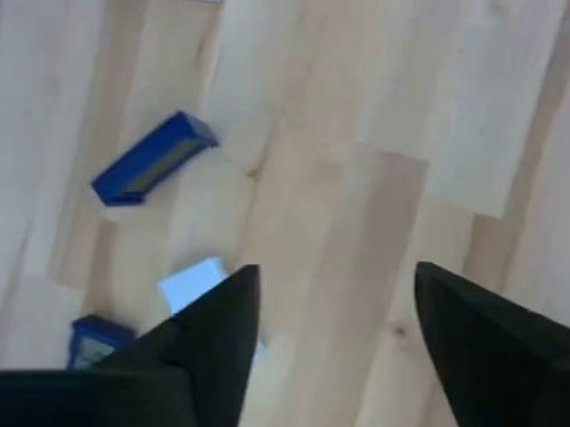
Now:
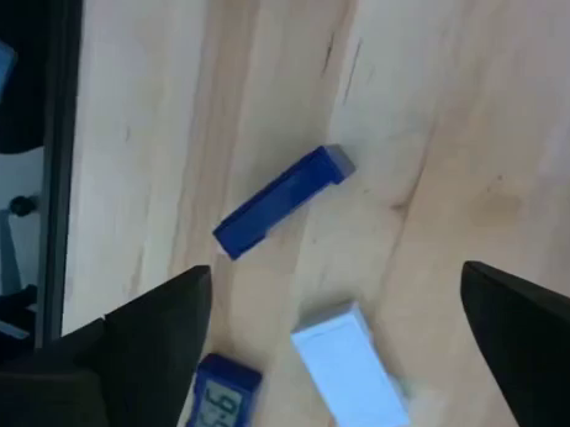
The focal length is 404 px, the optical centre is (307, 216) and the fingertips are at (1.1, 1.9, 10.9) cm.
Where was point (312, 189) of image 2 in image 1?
[179, 156]
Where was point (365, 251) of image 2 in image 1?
[227, 212]
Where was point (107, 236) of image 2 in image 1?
out of view
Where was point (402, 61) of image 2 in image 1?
[255, 61]
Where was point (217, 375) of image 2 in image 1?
[93, 331]
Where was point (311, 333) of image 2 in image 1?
[176, 280]
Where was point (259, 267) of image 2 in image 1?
[139, 228]
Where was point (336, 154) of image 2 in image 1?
[199, 126]
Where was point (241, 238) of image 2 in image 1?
[114, 187]
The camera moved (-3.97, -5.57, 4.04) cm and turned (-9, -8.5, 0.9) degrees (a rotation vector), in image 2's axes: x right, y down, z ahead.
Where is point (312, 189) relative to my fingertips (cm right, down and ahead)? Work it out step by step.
Same point in image 1: (179, 156)
Lens distortion: small
With the camera's turn undone = (179, 156) rotated by (9, 8.5, -0.9) degrees = (238, 94)
Parallax in y = 94 − 189 = -95 px
Pixels from centre = 94 − 216 = -122 px
Depth = (focal length × move down − pixels from centre × move ahead) ÷ parallax = (404 × (-5.57) − (-122) × 4.04) ÷ (-95) = (-2250.28 − (-492.88)) ÷ (-95) = -1757.4 ÷ (-95) = 18.5 cm
Right of the camera = (x − centre x) × depth ÷ focal length = (312 − 307) × 18.5 ÷ 404 = 0.2 cm
Down from the camera = (y − centre y) × depth ÷ focal length = (189 − 216) × 18.5 ÷ 404 = -1.2 cm
From the fingertips = (right, down, depth) − fingertips = (0.2, -1.2, 18.5) − (1.1, 1.9, 10.9) = (-0.9, -3.1, 7.6) cm
Between the fingers? no
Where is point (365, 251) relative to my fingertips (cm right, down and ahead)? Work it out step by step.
Same point in image 1: (227, 212)
Lens distortion: small
With the camera's turn undone = (227, 212) rotated by (9, 8.5, -0.9) degrees = (287, 149)
Parallax in y = 149 − 251 = -102 px
Pixels from centre = 149 − 216 = -67 px
Depth = (focal length × move down − pixels from centre × move ahead) ÷ parallax = (404 × (-5.57) − (-67) × 4.04) ÷ (-102) = (-2250.28 − (-270.68)) ÷ (-102) = -1979.6 ÷ (-102) = 19.4 cm
Right of the camera = (x − centre x) × depth ÷ focal length = (365 − 307) × 19.4 ÷ 404 = 2.8 cm
Down from the camera = (y − centre y) × depth ÷ focal length = (251 − 216) × 19.4 ÷ 404 = 1.7 cm
From the fingertips = (right, down, depth) − fingertips = (2.8, 1.7, 19.4) − (1.1, 1.9, 10.9) = (1.7, -0.2, 8.5) cm
Between the fingers? no
